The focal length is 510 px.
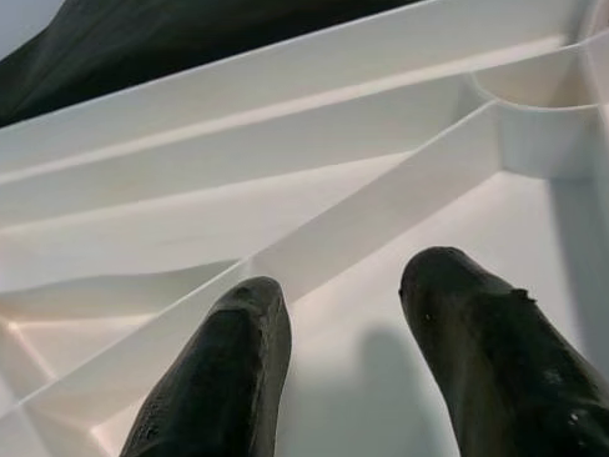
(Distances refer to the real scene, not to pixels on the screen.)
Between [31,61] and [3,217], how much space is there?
175 mm

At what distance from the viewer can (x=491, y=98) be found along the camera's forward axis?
17.2cm

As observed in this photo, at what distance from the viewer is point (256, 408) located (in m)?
0.067

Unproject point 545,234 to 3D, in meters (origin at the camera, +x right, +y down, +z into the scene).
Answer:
(0.073, 0.002, 0.154)

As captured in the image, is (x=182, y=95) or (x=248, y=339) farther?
(x=182, y=95)

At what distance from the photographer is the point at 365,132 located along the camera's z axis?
198 mm

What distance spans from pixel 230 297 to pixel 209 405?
29mm

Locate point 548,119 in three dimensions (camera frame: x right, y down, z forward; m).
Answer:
(0.075, -0.034, 0.156)

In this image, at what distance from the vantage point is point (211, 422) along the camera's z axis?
6.0 cm

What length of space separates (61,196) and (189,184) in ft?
0.244

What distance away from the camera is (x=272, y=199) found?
0.693 ft

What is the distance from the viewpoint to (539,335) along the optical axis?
0.218 ft

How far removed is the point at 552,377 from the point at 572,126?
0.118 m

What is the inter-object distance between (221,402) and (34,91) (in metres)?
0.367

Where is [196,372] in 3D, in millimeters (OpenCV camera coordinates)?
(-14, 19, 67)

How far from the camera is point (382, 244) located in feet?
0.566

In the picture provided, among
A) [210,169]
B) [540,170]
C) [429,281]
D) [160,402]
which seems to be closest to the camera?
[160,402]

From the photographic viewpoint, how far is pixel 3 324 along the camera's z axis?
0.742 ft

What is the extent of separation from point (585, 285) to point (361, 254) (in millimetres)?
67

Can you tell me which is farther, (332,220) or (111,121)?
(111,121)

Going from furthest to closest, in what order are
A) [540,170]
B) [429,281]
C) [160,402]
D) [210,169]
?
1. [210,169]
2. [540,170]
3. [429,281]
4. [160,402]

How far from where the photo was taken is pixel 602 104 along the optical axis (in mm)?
153

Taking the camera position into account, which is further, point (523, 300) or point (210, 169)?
point (210, 169)
